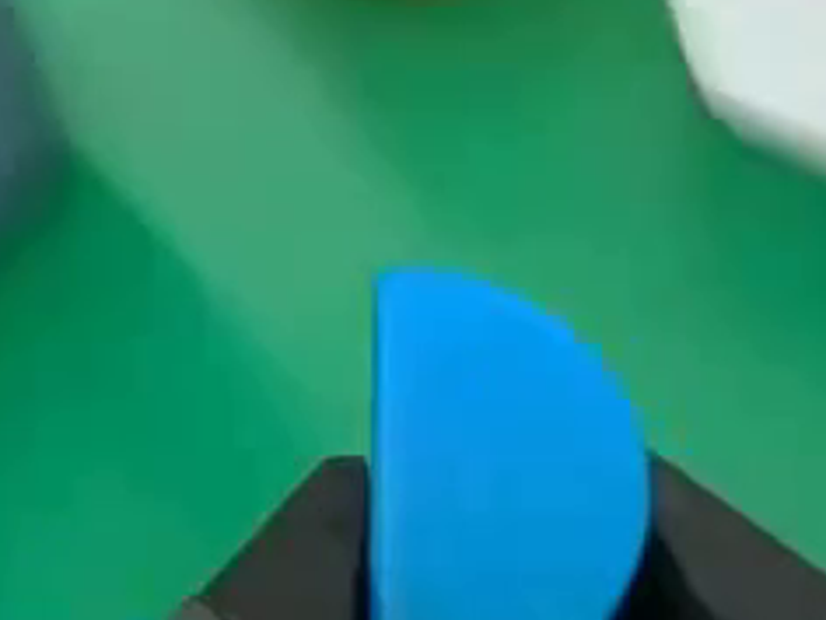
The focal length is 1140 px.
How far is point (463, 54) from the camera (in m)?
0.268
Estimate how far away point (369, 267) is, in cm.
23.0
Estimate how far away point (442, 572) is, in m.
0.077
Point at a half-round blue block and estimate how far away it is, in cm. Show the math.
Position in the image: (498, 506)
Opposite edges: (369, 539), (645, 539)
Apparent size = 645 - 369 = 276 px
True size ≈ 2.0 cm
Depth = focal length · true size / apparent size = 1140 · 2.0 / 276 = 8.3 cm
